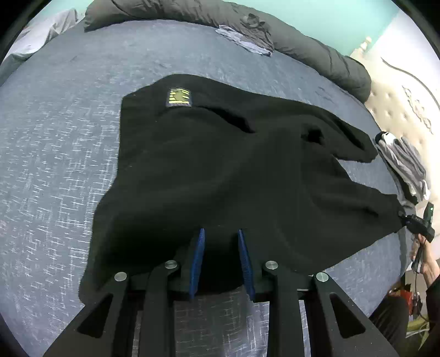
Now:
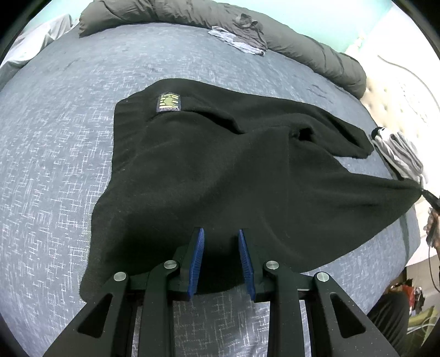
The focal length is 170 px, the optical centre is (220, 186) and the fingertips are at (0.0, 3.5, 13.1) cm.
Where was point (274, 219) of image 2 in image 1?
[285, 221]
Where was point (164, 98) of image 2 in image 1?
[174, 93]
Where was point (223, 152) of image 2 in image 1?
[233, 151]
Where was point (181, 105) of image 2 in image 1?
[192, 100]
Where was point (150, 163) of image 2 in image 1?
[159, 160]
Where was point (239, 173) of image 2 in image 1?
[248, 173]
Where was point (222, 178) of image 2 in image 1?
[231, 178]
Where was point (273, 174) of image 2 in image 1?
[285, 176]
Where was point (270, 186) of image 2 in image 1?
[282, 188]
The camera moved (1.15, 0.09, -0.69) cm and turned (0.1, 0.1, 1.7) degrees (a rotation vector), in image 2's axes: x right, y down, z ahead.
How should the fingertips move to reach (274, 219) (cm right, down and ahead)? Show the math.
In image 1: (285, 221)
Lens distortion: too large to triangulate
Depth ≈ 17.8 cm
Right of the camera ≈ 5.9 cm
Down from the camera ≈ 3.5 cm
Offset = (right, down, depth) − fingertips = (5.9, 3.5, 17.8) − (0.0, 3.5, 13.1) = (5.9, 0.0, 4.7) cm
Between the fingers? no
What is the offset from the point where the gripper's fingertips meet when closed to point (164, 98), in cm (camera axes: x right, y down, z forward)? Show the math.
In image 1: (174, 93)
Lens distortion: too large to triangulate
Depth ≈ 17.2 cm
Right of the camera ≈ -6.6 cm
Down from the camera ≈ -10.4 cm
Offset = (right, down, depth) − fingertips = (-6.6, -10.4, 17.2) − (0.0, 3.5, 13.1) = (-6.6, -13.9, 4.1) cm
Between the fingers? no
